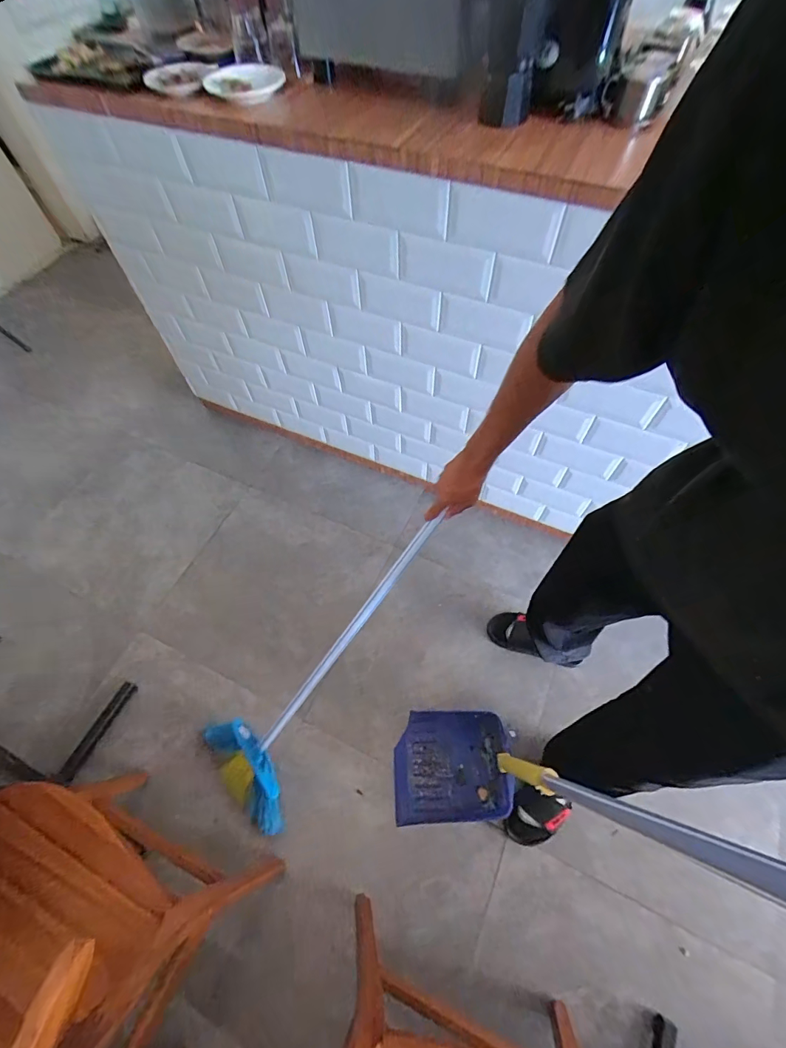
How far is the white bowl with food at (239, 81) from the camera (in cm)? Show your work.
Endpoints: (202, 83), (285, 83)
Physical size ≈ 16.8 cm
Size in pixels = 285 - 202 = 83 px
Focal length ≈ 430 px
Depth = focal length × physical size / size in pixels = 430 × 16.8 / 83 = 87.0 cm
